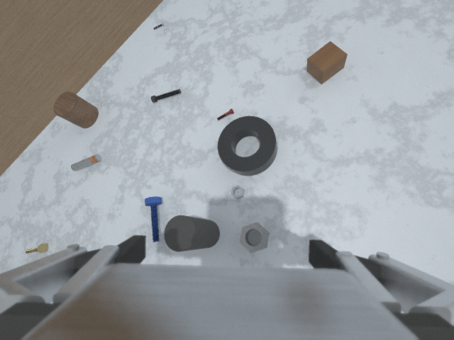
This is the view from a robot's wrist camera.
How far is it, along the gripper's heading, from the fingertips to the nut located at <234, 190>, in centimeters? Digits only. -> 12.9
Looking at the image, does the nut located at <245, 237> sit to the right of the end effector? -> yes
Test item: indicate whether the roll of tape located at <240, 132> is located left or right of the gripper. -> right
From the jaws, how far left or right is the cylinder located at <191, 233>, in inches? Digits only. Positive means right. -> -1.2
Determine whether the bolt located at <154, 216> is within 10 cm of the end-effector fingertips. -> no
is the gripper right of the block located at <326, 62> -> no
